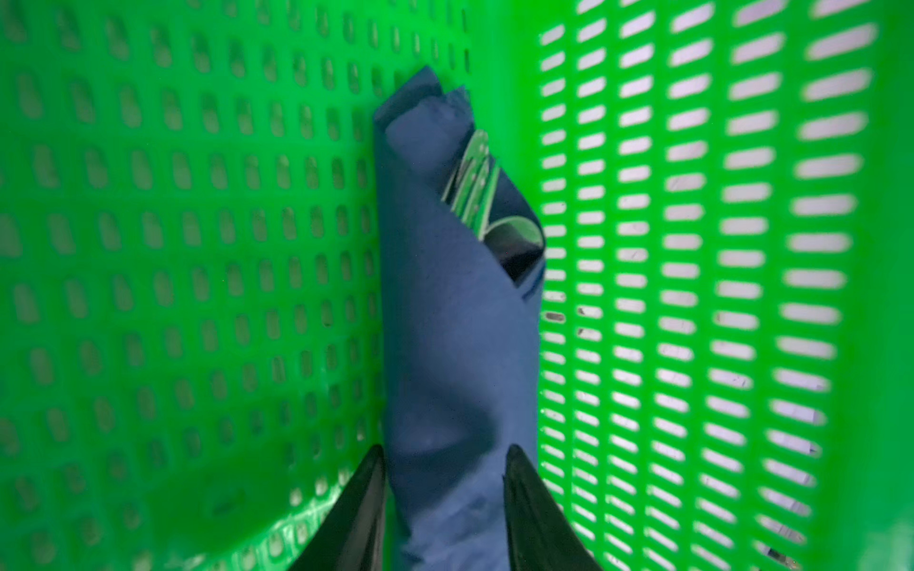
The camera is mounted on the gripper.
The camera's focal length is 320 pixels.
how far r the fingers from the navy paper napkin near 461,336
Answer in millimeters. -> 39 mm.
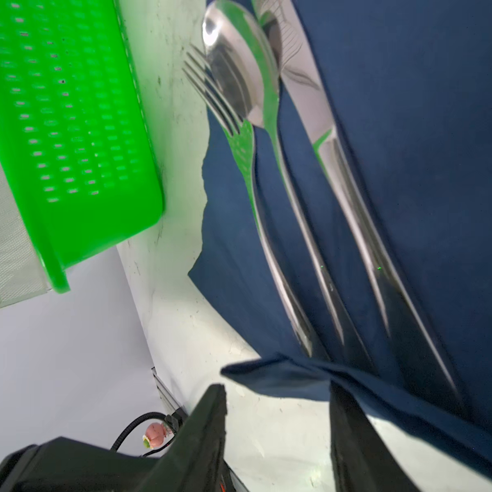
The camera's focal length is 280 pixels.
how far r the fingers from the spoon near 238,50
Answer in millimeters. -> 118 mm.
